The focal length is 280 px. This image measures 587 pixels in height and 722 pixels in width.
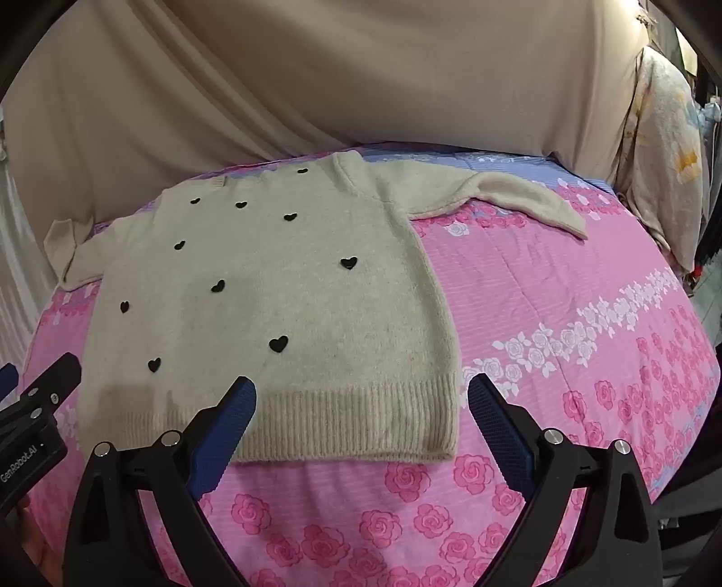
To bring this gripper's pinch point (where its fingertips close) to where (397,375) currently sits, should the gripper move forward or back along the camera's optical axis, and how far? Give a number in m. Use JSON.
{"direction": "forward", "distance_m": 0.095}

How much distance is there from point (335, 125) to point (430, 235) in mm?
308

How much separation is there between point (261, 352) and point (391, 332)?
0.123 meters

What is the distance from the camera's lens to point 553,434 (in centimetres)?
6.0

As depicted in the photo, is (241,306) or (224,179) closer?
(241,306)

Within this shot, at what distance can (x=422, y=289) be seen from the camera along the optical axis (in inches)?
10.77

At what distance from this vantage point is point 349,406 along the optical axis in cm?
20.9

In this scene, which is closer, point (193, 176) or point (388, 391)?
point (388, 391)

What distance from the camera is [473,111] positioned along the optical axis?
42.3 cm

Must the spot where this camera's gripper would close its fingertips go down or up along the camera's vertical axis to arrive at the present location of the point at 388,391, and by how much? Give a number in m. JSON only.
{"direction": "down", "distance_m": 0.039}

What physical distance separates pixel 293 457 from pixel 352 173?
41.5 centimetres

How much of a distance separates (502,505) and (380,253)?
286mm

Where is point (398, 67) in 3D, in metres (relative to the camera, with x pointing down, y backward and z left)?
(-0.406, -0.352, -0.061)

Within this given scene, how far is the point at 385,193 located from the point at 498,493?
1.315 ft

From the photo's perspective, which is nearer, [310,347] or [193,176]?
[310,347]

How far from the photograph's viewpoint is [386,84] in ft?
1.236

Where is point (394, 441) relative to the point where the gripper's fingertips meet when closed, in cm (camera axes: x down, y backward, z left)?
(7.3, -6.1, -2.2)

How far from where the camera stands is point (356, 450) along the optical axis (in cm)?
18.7

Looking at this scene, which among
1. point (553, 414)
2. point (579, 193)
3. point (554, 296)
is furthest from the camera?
point (579, 193)

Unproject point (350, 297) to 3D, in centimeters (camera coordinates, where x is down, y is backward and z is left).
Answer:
(-0.2, -27.8, 1.3)

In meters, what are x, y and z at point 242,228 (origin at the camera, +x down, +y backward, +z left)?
(-0.101, -0.359, 0.174)

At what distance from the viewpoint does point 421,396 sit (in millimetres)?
212

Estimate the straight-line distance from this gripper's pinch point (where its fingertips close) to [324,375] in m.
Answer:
0.107

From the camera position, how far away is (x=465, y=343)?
25.6 cm

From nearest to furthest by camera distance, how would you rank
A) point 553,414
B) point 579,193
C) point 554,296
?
point 553,414
point 554,296
point 579,193

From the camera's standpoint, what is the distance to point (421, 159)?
480mm

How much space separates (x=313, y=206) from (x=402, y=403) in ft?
0.969
